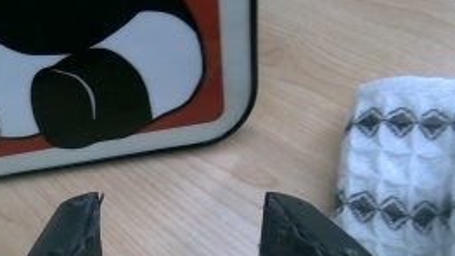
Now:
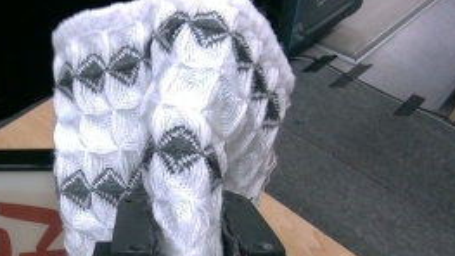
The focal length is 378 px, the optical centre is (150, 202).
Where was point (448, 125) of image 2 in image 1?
out of view
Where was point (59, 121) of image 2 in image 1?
moved
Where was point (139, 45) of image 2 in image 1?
moved
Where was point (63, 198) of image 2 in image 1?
moved
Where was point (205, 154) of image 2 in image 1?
moved
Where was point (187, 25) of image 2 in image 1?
moved
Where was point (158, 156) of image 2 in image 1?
moved
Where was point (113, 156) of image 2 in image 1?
moved
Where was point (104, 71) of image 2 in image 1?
moved
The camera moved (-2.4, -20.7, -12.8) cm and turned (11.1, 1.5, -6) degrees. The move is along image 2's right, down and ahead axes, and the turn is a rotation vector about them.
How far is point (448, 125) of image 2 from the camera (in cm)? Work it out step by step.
Match in image 1: out of view, so can't triangulate
Depth by eye ≈ 132.0 cm
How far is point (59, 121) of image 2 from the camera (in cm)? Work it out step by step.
Match in image 1: it moved, so can't triangulate
Depth by eye ≈ 10.5 cm
